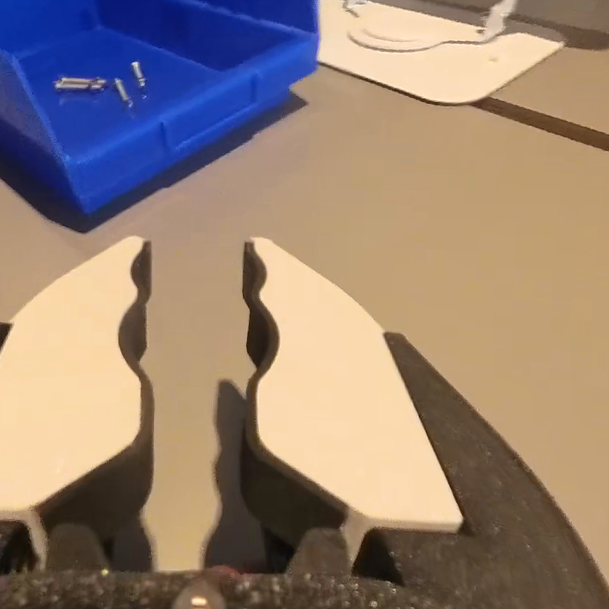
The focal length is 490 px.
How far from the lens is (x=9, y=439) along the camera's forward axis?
63 mm

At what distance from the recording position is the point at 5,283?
23.7 centimetres

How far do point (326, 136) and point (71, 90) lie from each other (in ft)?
0.725

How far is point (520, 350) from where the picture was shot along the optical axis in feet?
0.782

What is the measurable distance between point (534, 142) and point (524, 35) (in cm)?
16.4

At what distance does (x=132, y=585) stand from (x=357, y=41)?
46.9 centimetres

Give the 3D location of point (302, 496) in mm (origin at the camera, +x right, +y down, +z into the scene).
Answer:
(-1, 26, 70)

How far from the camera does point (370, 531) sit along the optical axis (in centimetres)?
6.7

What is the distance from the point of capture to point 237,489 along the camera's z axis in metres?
0.185

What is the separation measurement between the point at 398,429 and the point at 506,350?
17.4cm

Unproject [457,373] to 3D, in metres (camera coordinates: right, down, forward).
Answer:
(0.060, 0.028, 0.227)

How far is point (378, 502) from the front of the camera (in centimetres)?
6.8

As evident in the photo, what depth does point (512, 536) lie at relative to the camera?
0.225ft

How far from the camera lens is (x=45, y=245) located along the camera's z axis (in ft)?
0.846

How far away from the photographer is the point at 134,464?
70 mm

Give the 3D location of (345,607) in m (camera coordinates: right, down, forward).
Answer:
(0.003, 0.030, 0.053)

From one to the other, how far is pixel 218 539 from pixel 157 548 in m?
0.022
